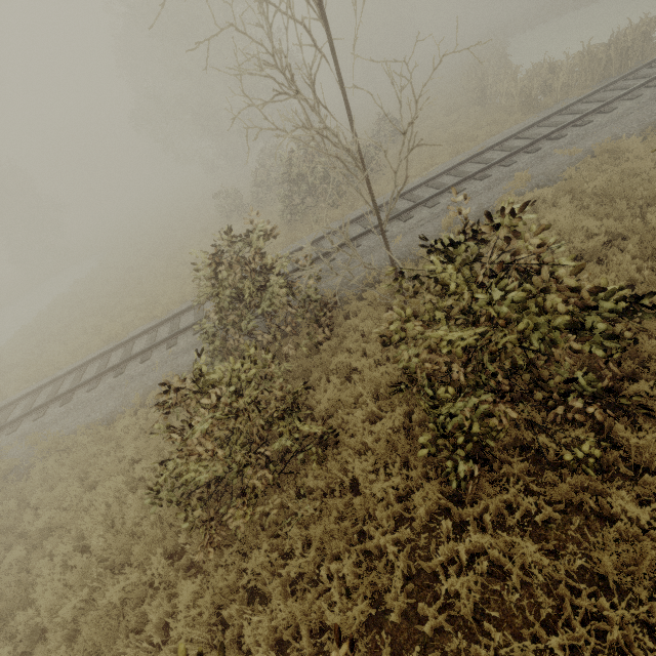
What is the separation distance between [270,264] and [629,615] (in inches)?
325

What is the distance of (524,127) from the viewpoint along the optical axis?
13070mm

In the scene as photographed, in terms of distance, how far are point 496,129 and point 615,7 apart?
106ft

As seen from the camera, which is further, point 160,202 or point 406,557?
point 160,202

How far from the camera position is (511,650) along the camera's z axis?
147 inches

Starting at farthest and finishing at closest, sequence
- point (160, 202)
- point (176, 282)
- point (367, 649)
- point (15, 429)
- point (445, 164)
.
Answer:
point (160, 202) > point (176, 282) > point (445, 164) > point (15, 429) > point (367, 649)

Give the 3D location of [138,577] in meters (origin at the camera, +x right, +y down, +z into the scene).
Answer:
(-3.32, 4.38, 5.76)

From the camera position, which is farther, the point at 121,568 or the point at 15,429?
the point at 15,429

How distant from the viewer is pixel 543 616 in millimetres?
3682

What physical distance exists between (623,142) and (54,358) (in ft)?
75.1

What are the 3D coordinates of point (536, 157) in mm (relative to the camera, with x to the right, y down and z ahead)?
(7184, -5878, 11297)

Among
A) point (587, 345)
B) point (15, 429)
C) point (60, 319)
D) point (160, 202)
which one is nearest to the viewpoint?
point (587, 345)

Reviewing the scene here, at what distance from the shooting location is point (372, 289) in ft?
27.3

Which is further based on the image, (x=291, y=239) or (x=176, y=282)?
(x=176, y=282)

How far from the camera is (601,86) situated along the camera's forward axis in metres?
13.2

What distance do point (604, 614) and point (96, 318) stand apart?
67.3ft

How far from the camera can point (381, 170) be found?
17.3 metres

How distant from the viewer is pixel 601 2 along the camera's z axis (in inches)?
1353

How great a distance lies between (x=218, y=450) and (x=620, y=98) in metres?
17.4

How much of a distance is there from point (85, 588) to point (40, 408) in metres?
8.03
